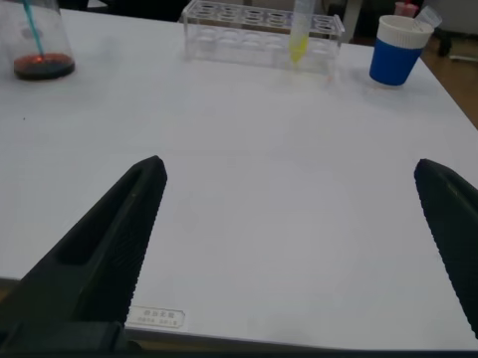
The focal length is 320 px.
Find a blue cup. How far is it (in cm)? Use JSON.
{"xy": [404, 34], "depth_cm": 44.2}
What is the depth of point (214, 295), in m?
0.234
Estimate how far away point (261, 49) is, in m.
0.509
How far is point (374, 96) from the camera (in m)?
0.483
